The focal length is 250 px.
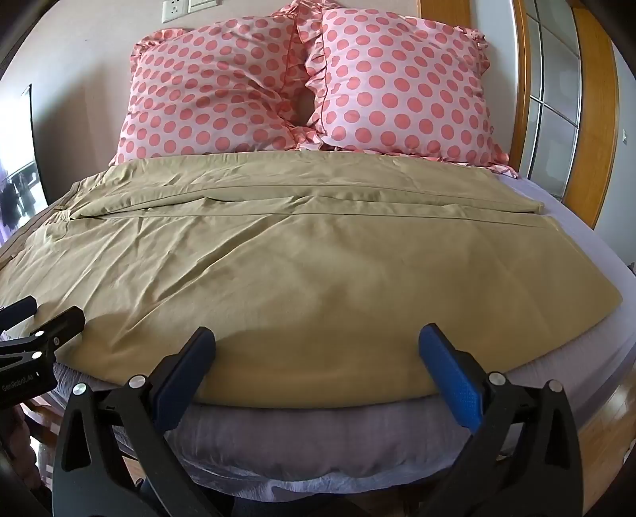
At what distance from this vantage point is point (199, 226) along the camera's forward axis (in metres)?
0.20

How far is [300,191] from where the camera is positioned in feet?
0.77

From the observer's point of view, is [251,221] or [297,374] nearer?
[297,374]

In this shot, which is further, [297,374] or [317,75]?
[317,75]

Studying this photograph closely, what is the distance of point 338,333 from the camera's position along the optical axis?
0.371ft

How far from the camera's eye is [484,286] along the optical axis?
134mm

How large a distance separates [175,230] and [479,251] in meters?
0.27

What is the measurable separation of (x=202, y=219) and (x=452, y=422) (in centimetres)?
23.8

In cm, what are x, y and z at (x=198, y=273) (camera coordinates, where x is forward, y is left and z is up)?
(15.0, 7.9, -1.0)

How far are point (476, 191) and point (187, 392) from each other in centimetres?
36.4

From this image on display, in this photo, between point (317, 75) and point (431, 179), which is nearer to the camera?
point (431, 179)

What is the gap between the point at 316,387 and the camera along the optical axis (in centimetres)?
9.0

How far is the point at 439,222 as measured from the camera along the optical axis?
0.659 ft

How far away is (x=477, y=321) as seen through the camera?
0.370 feet

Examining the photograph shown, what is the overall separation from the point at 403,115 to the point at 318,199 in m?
0.26

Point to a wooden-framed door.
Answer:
[557,100]

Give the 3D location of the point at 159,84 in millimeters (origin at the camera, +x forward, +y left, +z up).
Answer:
(347, 348, 383)

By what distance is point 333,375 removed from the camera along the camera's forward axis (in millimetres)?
95
